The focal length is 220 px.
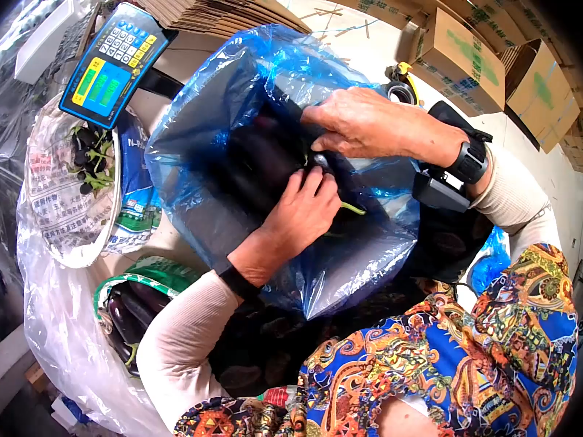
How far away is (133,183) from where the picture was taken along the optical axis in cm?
44.4

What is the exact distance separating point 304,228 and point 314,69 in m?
0.224

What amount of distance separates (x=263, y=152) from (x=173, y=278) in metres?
0.385

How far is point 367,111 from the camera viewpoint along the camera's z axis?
18.2 centimetres

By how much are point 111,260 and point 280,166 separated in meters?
0.867

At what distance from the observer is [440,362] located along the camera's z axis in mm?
155

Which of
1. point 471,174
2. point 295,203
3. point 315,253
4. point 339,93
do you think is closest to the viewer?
point 471,174

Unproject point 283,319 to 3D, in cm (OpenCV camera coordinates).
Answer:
(-1.1, 17.3, 35.8)

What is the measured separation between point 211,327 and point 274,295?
0.117 m

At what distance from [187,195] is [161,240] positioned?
496 mm

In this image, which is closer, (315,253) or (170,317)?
(170,317)

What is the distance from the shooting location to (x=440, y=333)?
0.179 m

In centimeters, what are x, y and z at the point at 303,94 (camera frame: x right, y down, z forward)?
(1.9, -17.0, 27.5)

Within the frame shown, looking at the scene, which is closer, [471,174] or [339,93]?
[471,174]

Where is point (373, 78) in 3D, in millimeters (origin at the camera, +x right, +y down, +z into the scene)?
(242, -402, 520)

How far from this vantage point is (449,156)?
15.9cm

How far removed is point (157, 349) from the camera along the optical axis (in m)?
0.178

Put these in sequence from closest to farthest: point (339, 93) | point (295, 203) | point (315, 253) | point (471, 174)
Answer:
point (471, 174) → point (339, 93) → point (295, 203) → point (315, 253)

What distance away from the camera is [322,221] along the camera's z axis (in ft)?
0.987

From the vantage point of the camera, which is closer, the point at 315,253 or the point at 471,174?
the point at 471,174

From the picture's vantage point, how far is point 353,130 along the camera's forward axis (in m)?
0.192

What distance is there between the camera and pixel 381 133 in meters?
0.177

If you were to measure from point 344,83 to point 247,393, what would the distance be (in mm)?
474
